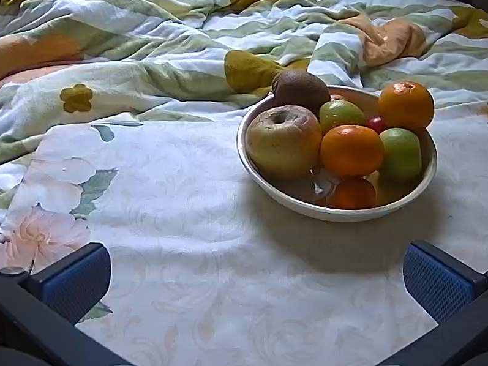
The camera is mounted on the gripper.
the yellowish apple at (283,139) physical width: 7.0 cm
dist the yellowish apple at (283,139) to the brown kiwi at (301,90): 8.4 cm
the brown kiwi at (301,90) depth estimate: 45.8 cm
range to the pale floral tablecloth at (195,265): 36.0 cm
